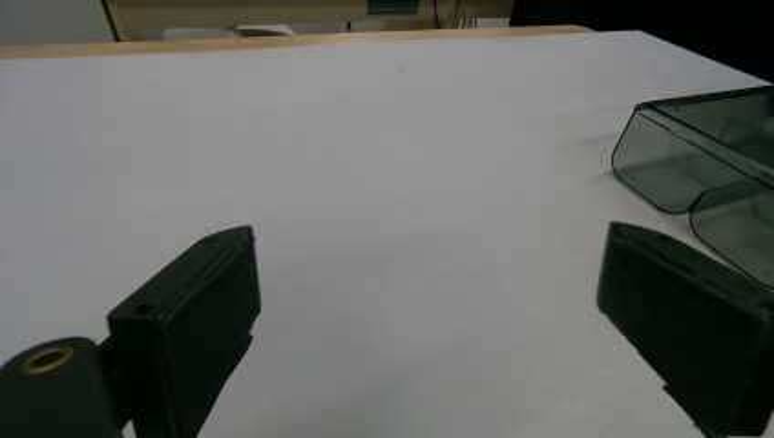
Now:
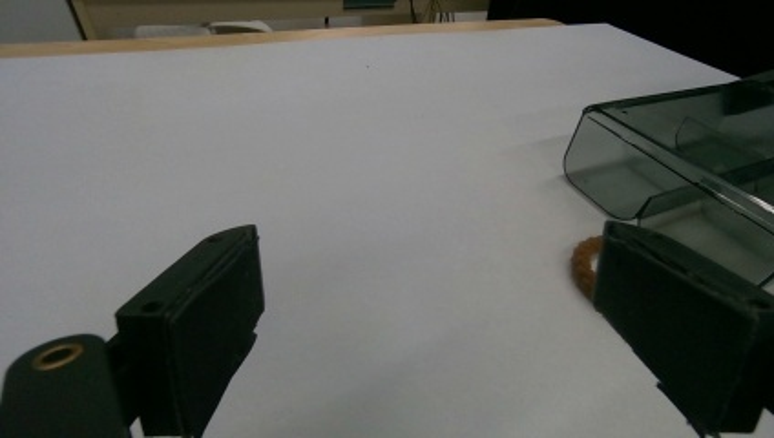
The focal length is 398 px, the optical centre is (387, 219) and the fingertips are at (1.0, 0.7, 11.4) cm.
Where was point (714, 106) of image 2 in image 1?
[759, 107]
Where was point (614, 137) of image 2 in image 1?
[667, 134]
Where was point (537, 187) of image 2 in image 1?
[582, 183]
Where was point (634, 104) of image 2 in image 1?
[687, 103]
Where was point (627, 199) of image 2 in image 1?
[678, 194]
